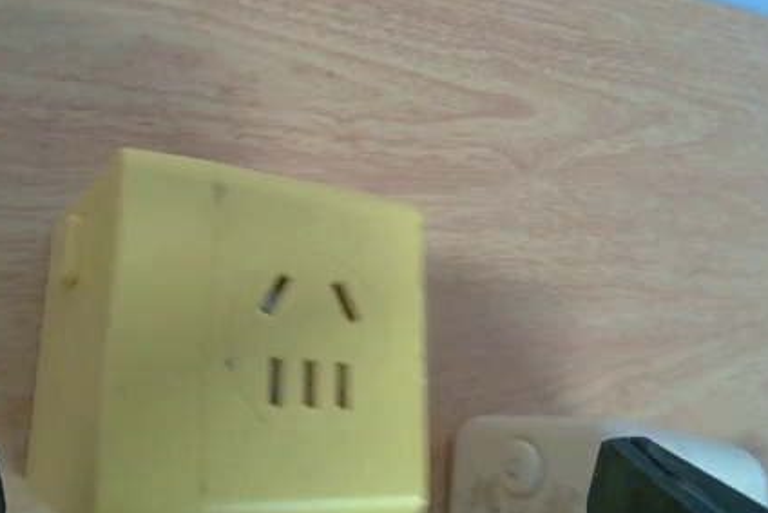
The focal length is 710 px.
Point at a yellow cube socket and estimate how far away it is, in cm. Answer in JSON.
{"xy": [230, 381], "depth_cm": 11.0}
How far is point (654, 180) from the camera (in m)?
0.28
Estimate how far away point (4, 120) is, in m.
0.16
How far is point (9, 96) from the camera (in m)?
0.16
